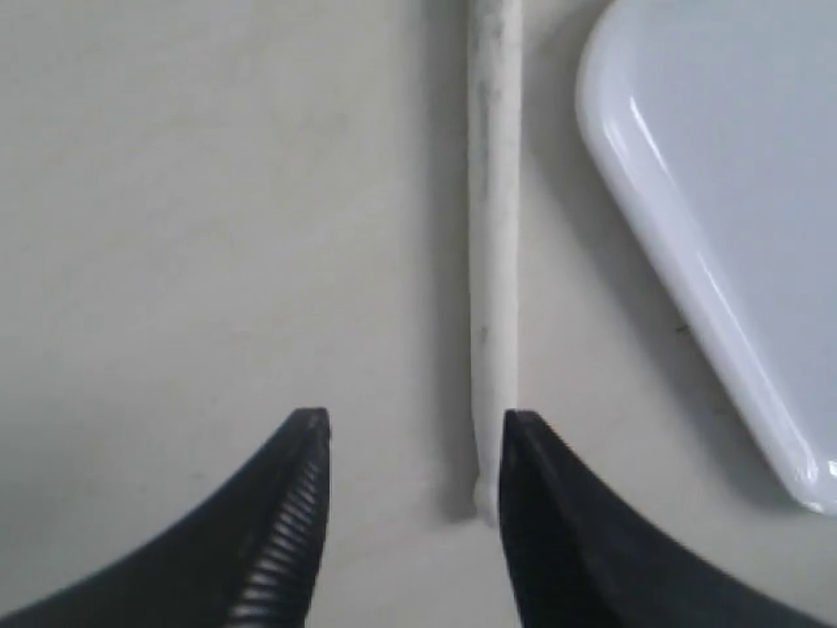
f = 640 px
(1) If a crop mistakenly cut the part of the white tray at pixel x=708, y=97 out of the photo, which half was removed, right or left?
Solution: right
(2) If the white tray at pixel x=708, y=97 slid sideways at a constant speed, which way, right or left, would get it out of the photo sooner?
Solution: right
